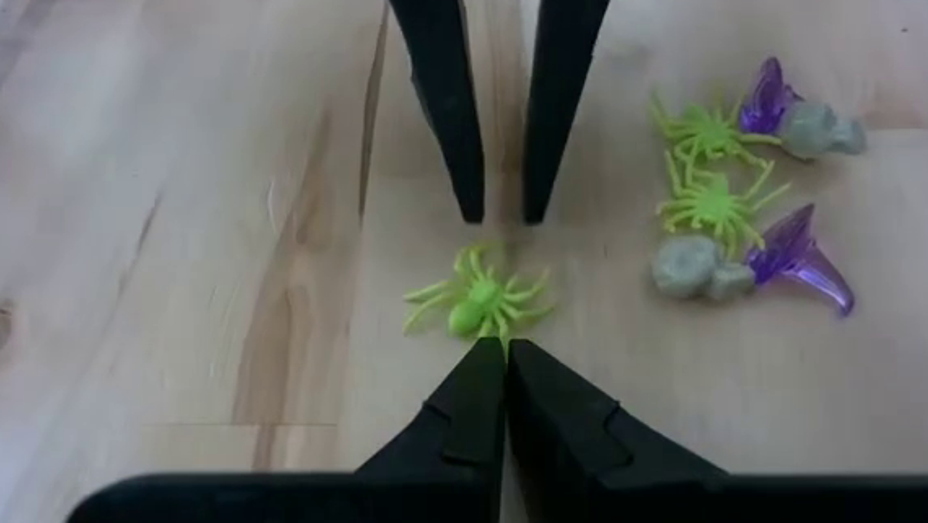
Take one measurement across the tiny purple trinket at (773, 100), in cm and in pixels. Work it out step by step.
Real size ≈ 1.0 cm
Edge pixels: (753, 91), (788, 108)
Size in the image = √((788 - 753)² + (108 - 91)²) = 39 px
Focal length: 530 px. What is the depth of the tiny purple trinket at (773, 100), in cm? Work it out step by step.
Distance from the camera = focal length × real size / size in the image = 530 × 1.0 / 39 = 13.6 cm
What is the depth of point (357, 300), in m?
0.120
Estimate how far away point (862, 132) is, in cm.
12.9
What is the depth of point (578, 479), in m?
0.063
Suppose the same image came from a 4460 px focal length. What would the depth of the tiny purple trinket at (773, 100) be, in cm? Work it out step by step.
Distance from the camera = focal length × real size / size in the image = 4460 × 1.0 / 39 = 114.4 cm
